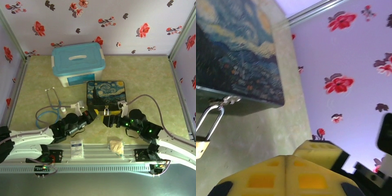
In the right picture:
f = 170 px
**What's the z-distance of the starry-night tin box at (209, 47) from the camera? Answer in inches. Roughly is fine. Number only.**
7

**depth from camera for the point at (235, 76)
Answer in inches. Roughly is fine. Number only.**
7

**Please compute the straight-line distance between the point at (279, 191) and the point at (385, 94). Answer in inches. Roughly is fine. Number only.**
27

